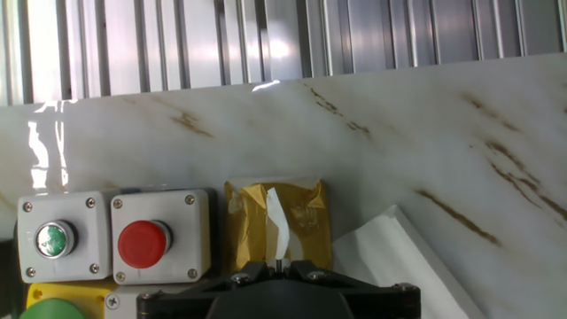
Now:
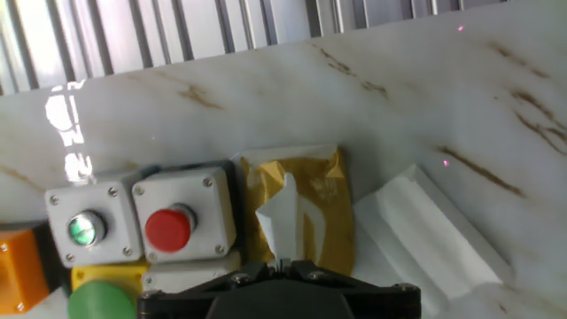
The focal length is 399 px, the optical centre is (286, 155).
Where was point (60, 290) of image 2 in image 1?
[9, 316]
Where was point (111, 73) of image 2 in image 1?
[108, 94]
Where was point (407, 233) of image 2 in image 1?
[386, 275]
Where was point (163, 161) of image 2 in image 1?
[144, 186]
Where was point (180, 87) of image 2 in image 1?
[173, 113]
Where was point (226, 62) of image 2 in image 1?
[221, 93]
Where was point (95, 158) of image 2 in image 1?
[74, 175]
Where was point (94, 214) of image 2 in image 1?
[66, 224]
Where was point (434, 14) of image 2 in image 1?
[415, 66]
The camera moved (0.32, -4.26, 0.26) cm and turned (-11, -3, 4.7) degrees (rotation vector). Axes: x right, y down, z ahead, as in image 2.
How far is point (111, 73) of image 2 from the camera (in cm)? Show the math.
Match in image 1: (108, 94)
Lens distortion: small
Corrected for the turn = (108, 94) rotated by (11, 3, -4.7) degrees = (117, 29)
Shift in y = 29 - 73 = -44 px
Pixels from centre = 29 - 155 = -126 px
Depth = (focal length * move down - pixels from centre * move ahead) / shift = (399 * (-4.26) - (-126) * 0.26) / (-44) = (-1699.74 - (-32.76)) / (-44) = -1666.98 / (-44) = 37.9 cm
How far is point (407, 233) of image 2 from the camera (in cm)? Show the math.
Match in image 1: (386, 275)
Lens distortion: small
Corrected for the turn = (386, 275) rotated by (11, 3, -4.7) degrees = (411, 187)
Shift in y = 187 - 233 = -46 px
Pixels from centre = 187 - 155 = 32 px
Depth = (focal length * move down - pixels from centre * move ahead) / shift = (399 * (-4.26) - 32 * 0.26) / (-46) = (-1699.74 - 8.32) / (-46) = -1708.06 / (-46) = 37.1 cm
